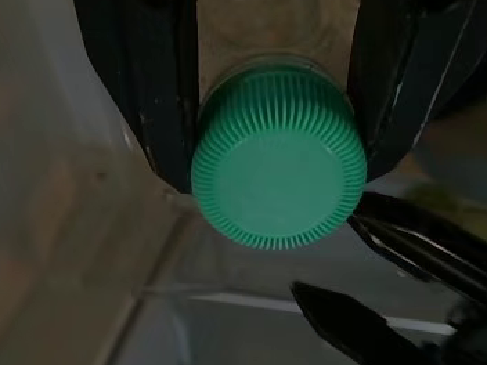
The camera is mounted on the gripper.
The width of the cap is 27 mm.
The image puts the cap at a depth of 90 mm.
